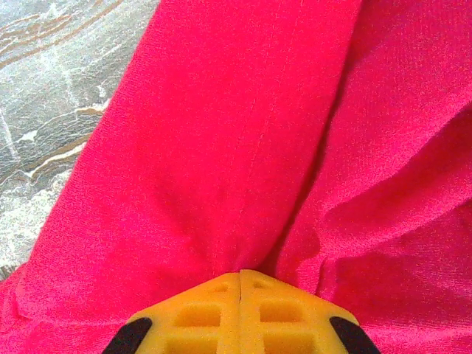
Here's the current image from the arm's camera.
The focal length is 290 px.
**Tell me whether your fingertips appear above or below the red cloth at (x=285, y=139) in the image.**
below

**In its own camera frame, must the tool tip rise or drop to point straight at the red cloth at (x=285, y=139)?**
up

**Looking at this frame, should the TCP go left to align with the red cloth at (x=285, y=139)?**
no

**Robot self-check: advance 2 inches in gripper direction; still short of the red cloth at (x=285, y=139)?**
no

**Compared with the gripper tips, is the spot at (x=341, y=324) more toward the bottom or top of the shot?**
bottom

